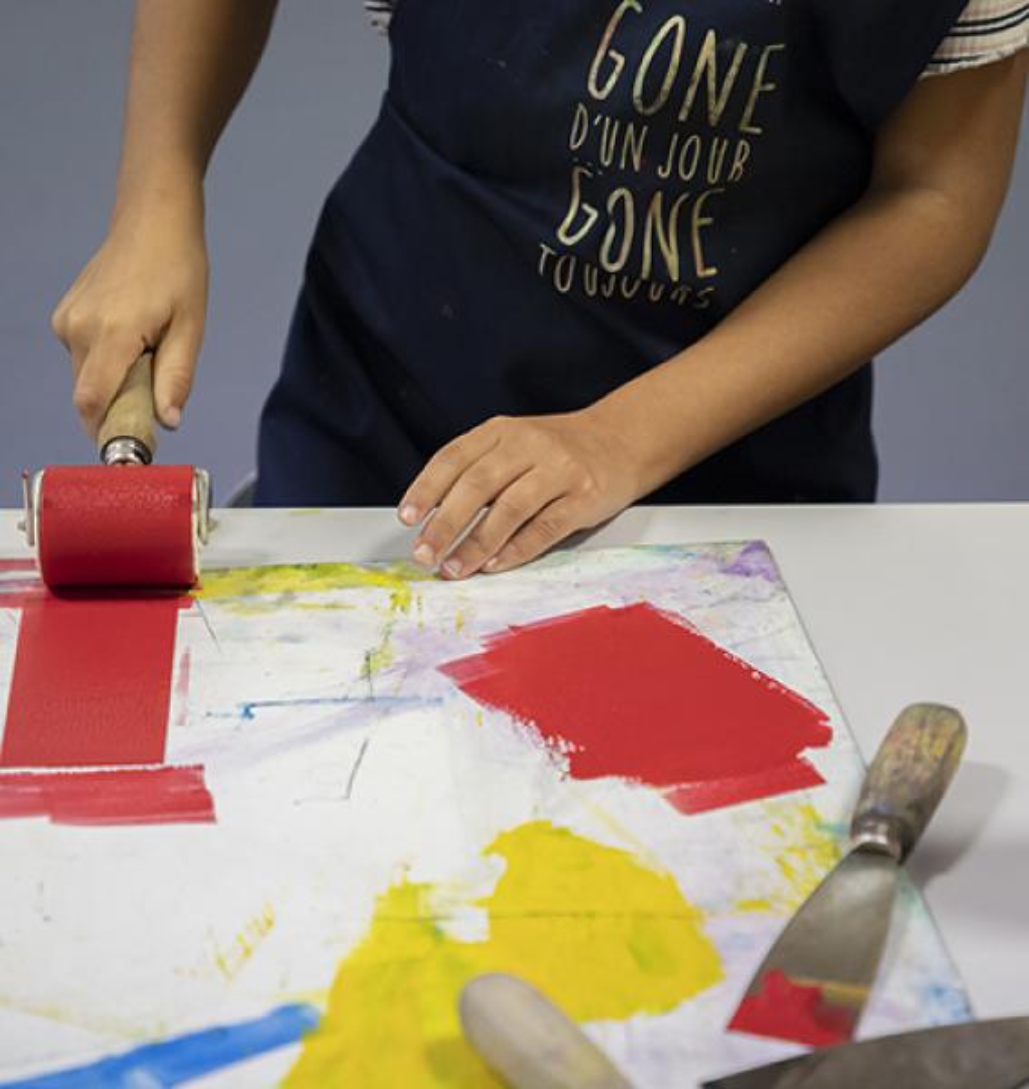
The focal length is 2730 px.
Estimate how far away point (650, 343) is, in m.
1.79
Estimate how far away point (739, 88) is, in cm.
169.5
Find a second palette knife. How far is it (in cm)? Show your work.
Pixel: (853, 890)
Edges: (781, 1039), (944, 708)
Apparent size = √((944 - 781)² + (1039 - 708)²) = 369 px
Physical size ≈ 17.4 cm
Distance from the camera = focal length · physical size / apparent size = 2730 · 17.4 / 369 = 128.7 cm
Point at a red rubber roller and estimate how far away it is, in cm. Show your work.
Pixel: (120, 507)
Edges: (93, 585), (149, 356)
Apparent size = √((149 - 93)² + (585 - 356)²) = 236 px
Physical size ≈ 13.2 cm
Distance from the camera = focal length · physical size / apparent size = 2730 · 13.2 / 236 = 152.7 cm
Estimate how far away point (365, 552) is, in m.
1.65
